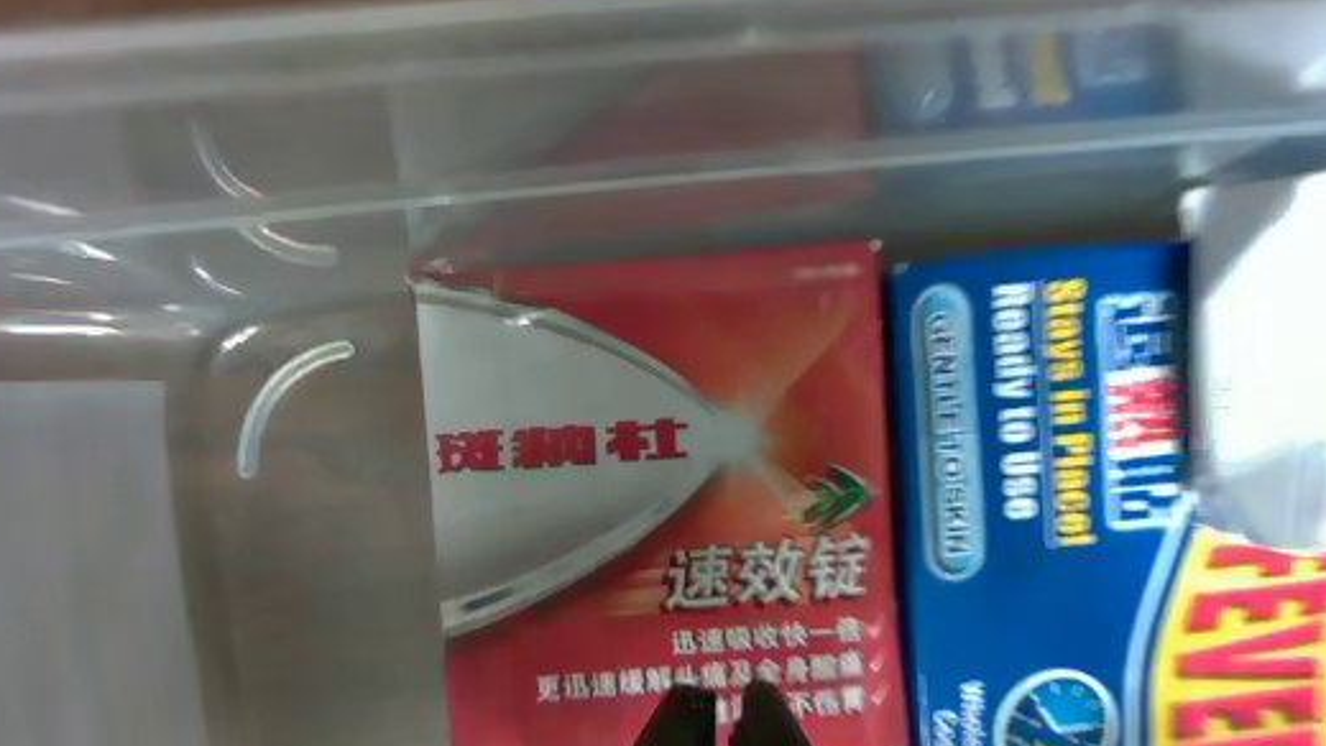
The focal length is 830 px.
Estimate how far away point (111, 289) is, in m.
0.148
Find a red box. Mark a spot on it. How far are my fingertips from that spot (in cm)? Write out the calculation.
Where the fingertips would meet: at (698, 724), depth ≈ 9.5 cm
Red box: at (624, 481), depth ≈ 11.9 cm
Ahead = object depth − fingertip depth = 11.9 − 9.5 = 2.4 cm
Right of the fingertips ≈ -1.1 cm
Down from the fingertips ≈ -2.6 cm
Distance = √(ahead² + right² + down²) = √(2.4² + (-1.1)² + (-2.6)²) = 3.7 cm
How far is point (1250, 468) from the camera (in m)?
0.122
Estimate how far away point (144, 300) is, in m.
0.149
